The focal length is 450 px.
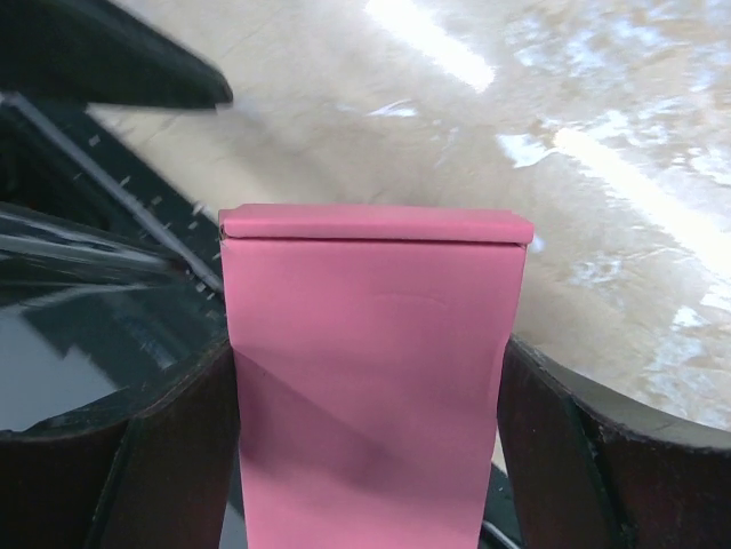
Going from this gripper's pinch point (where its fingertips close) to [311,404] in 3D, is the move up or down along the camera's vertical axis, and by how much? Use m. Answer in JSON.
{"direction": "down", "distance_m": 0.018}

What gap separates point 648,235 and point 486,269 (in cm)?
13.7

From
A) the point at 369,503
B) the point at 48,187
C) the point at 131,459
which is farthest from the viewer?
the point at 48,187

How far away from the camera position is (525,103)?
0.219 meters

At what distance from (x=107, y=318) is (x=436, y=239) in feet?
0.964

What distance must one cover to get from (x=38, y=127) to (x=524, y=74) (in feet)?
1.102

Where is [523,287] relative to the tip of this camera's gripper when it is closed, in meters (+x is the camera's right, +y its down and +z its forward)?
(0.079, -0.015, 0.083)

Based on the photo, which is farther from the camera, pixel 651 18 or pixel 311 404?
pixel 651 18

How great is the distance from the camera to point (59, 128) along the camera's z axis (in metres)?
0.317

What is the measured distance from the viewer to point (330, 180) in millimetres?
257

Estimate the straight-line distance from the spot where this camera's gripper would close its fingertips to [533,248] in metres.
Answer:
0.119

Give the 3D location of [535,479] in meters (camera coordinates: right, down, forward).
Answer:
(0.035, 0.044, 0.098)

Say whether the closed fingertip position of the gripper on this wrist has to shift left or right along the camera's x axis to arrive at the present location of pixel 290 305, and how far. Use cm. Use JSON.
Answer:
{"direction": "left", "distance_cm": 2.1}

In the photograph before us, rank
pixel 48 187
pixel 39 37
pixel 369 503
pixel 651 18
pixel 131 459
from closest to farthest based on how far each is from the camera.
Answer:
pixel 131 459 < pixel 39 37 < pixel 369 503 < pixel 651 18 < pixel 48 187

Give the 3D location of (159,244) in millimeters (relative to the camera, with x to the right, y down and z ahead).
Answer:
(-146, -25, 304)

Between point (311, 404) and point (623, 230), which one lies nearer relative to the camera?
point (311, 404)

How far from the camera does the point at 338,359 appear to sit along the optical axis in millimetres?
128

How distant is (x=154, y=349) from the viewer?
12.27 inches

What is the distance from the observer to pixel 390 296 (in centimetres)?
12.2

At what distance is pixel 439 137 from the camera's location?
23.5 cm

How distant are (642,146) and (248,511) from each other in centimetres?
22.4

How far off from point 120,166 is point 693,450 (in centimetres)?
34.4

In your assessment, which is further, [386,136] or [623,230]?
[386,136]

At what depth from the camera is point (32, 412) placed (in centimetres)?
36.7

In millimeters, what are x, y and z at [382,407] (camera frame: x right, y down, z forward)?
(2, 38, 134)

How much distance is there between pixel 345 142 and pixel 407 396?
0.165 m

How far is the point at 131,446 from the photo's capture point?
0.225 ft
